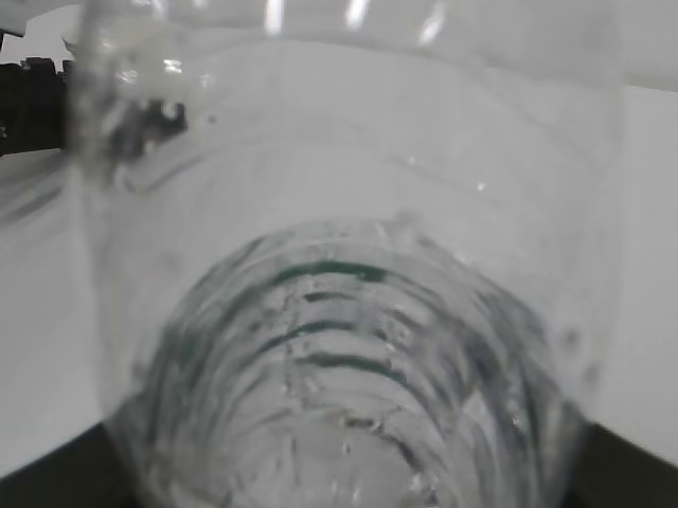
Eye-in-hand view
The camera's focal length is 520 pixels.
- Depth estimate for the surface at 587,64, please. Measure in cm.
= 43.6
- i need the depth for the surface at 81,229
Measure in cm.
= 36.1
- Give me the depth of the surface at 11,413. Measure in cm.
= 25.3
- Which is the more faraway one, the surface at 523,68 or the surface at 92,223?
= surface at 523,68
- What distance is the surface at 390,192 from the camera at (cm)?
= 33.8
